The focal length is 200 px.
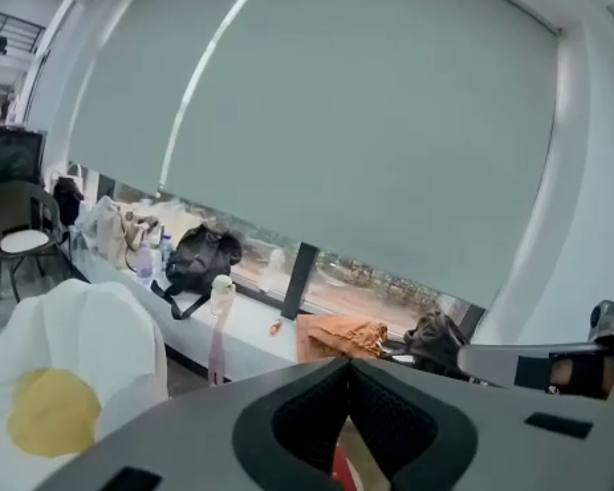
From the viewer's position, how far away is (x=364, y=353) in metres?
0.673

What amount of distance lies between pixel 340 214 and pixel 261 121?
1.654 feet

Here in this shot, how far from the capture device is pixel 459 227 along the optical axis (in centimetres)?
64.9

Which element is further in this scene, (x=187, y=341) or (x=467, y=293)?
(x=187, y=341)

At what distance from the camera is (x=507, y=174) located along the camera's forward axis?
0.563 metres

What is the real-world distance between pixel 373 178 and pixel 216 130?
0.710 m

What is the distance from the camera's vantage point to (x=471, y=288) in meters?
0.666

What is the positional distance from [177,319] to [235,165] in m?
0.660

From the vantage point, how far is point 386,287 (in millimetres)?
1009

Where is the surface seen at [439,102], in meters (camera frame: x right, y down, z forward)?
(0.489, -0.582, 0.593)

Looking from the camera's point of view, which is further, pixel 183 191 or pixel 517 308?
pixel 183 191

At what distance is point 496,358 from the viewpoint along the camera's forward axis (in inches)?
3.00

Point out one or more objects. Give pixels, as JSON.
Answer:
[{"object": "sofa seat", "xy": [59, 374]}]

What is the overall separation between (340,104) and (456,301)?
3.652 ft

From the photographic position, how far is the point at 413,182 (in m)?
0.671

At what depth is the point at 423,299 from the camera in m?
0.971

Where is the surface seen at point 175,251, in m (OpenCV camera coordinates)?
(-0.646, 0.021, 0.934)
